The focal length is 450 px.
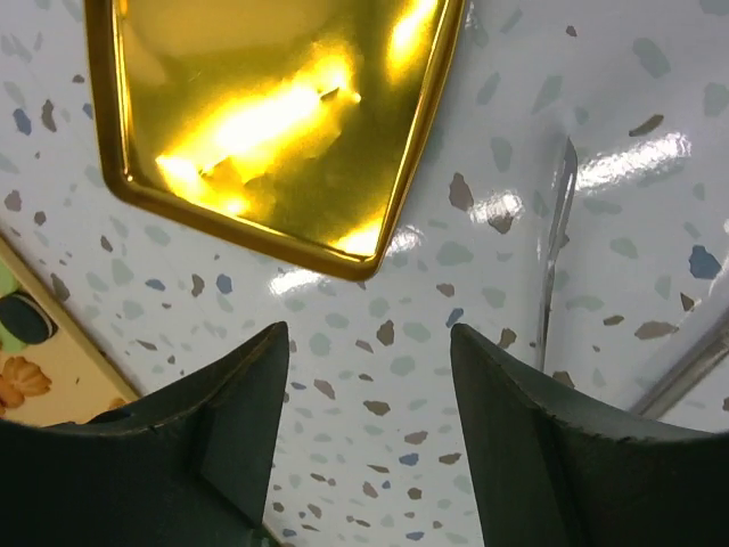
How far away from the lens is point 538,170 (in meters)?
0.22

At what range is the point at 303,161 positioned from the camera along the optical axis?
242mm

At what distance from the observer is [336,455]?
0.37m

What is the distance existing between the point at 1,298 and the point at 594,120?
42.3cm

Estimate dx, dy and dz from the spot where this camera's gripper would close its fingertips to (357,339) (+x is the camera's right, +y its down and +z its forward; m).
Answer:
(-0.010, 0.021, 0.150)

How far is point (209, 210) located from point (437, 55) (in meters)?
0.16

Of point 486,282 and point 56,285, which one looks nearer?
point 486,282

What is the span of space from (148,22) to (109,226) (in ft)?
0.45

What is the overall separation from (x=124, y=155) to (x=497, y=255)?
224 mm

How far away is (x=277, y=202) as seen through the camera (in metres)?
0.26

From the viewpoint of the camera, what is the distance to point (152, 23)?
0.22 meters

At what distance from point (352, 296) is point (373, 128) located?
10.5 centimetres

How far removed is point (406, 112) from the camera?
0.22 m

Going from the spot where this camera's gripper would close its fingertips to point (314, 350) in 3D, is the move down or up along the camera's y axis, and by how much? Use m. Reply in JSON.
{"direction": "down", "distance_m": 0.031}

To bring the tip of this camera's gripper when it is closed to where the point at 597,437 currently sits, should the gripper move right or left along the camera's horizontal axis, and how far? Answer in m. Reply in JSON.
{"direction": "right", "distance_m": 0.029}

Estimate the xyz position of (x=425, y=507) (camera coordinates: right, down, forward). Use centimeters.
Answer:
(4.4, 19.1, 37.4)

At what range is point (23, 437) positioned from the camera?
0.133 ft

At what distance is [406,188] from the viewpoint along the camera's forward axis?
23.4 cm

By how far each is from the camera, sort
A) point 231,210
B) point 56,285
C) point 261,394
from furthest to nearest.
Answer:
point 56,285 → point 231,210 → point 261,394

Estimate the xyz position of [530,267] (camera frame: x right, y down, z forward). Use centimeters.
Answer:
(8.6, -0.7, 24.5)

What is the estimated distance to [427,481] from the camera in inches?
14.02

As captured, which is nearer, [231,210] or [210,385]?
[210,385]

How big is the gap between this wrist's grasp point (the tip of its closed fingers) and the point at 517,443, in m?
0.07

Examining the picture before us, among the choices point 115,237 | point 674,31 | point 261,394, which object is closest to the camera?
point 261,394

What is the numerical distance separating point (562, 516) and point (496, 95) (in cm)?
18.8

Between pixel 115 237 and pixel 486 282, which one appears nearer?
pixel 486 282

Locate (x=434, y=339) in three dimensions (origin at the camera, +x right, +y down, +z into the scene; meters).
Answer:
(0.039, 0.037, 0.284)
